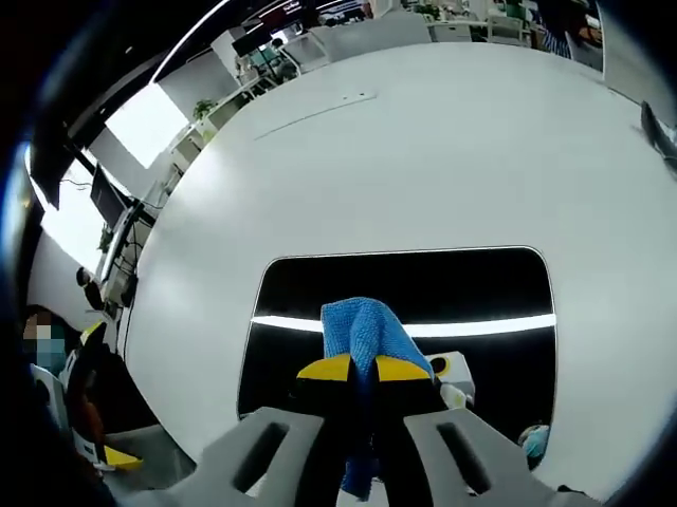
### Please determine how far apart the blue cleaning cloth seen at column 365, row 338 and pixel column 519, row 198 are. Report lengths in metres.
0.17 metres

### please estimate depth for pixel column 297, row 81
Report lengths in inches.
25 inches

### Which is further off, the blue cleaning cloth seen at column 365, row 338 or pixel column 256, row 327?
pixel column 256, row 327

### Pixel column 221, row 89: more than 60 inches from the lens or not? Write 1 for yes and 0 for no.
1

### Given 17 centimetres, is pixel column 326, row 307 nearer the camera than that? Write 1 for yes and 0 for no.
1

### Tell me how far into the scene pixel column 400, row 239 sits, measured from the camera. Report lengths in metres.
0.17 metres

